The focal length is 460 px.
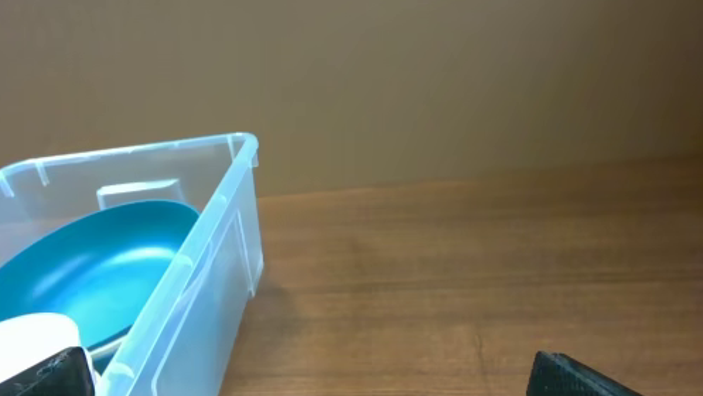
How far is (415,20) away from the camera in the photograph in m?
0.540

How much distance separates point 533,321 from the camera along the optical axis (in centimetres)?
36.2

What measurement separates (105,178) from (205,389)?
27.6cm

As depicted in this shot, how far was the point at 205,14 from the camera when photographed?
537mm

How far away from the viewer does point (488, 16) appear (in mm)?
537

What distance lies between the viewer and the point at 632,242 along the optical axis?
0.446 meters

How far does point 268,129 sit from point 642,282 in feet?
1.437

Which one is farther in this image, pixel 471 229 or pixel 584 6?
pixel 584 6

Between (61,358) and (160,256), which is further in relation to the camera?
(160,256)

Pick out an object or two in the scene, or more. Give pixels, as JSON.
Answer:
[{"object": "container", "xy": [207, 269]}]

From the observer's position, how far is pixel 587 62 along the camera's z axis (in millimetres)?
560

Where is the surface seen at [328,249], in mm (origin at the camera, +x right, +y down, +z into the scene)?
(-25, 56, 495)

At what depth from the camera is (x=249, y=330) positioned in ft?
1.273

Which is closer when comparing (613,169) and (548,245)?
(548,245)

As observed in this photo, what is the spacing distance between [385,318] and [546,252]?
0.176 metres

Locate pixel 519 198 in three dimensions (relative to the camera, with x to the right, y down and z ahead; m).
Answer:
(0.196, 0.001, 0.551)

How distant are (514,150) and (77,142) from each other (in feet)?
1.937

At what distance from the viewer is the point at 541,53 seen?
1.822 ft
